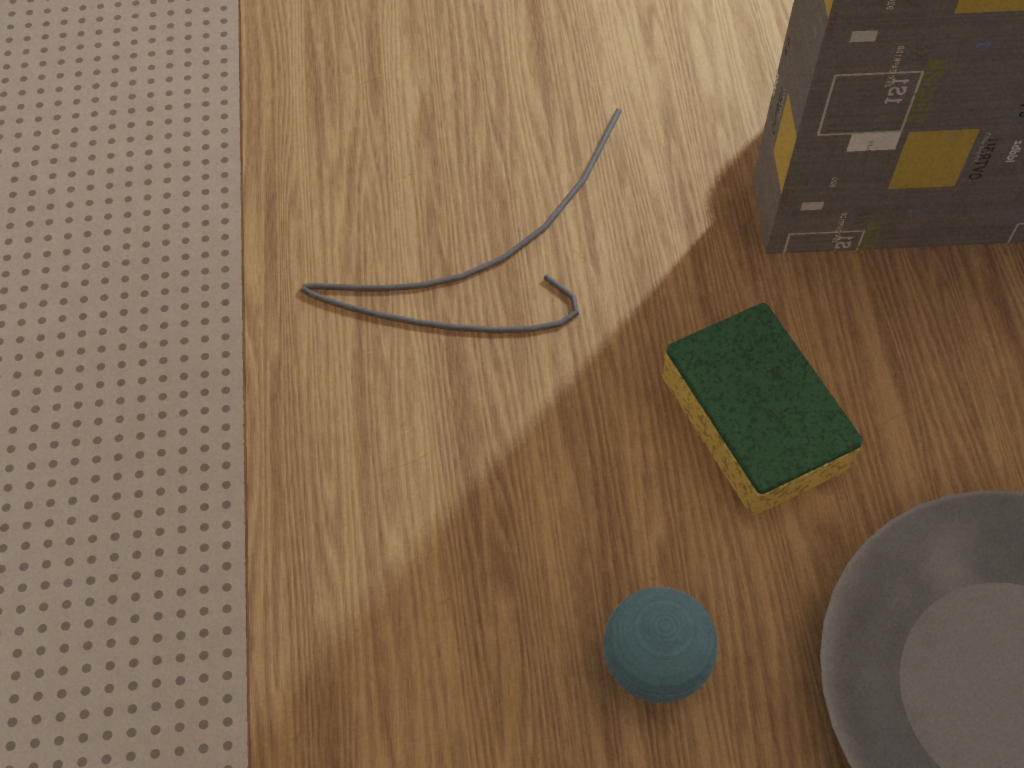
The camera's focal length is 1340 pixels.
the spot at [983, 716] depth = 670 mm
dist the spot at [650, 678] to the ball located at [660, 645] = 17 mm
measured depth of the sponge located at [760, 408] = 722 mm
